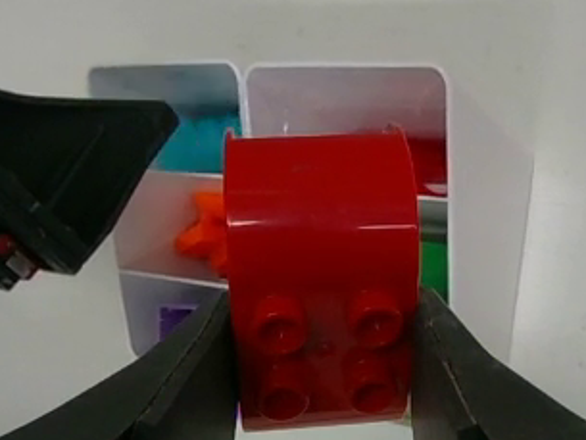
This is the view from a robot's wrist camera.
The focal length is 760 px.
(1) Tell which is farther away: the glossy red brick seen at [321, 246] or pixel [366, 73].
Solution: Pixel [366, 73].
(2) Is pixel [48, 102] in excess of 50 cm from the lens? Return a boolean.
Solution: False
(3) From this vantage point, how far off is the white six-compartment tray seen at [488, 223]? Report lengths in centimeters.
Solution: 32.8 cm.
